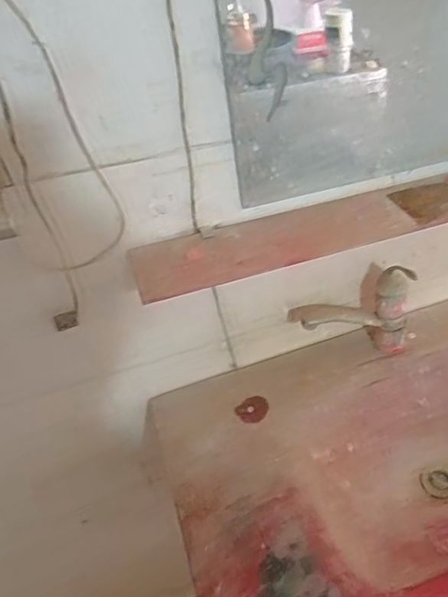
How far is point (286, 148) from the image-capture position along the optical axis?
1.928ft

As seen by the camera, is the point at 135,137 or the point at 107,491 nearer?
the point at 135,137

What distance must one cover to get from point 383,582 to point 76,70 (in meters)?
0.647

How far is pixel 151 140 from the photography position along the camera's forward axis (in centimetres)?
55.1

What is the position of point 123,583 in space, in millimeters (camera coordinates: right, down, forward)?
(-253, 750, 1314)

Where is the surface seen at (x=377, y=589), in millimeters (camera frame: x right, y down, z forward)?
(179, 339, 537)

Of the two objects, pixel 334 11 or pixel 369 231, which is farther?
pixel 334 11

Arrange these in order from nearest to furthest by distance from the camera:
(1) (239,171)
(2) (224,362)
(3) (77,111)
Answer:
1. (3) (77,111)
2. (1) (239,171)
3. (2) (224,362)

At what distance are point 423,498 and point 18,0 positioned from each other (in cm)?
79.1

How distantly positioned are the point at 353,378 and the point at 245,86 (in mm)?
459

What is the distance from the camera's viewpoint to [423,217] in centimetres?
60.6

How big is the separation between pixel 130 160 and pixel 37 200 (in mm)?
101

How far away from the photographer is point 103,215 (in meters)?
0.578

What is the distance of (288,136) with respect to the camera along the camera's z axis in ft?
1.895

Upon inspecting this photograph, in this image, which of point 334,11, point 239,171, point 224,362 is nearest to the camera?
point 239,171

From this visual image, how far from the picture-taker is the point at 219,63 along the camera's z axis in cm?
51.6

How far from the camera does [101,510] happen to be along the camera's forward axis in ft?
4.476

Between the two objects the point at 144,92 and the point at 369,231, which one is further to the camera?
the point at 369,231

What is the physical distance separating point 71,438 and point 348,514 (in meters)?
0.900

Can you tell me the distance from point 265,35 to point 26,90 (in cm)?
23.3

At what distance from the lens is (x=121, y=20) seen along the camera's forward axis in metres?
0.482

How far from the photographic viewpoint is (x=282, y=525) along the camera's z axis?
60.1 cm

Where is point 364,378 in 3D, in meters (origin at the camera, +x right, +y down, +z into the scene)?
(0.231, 0.130, 0.768)
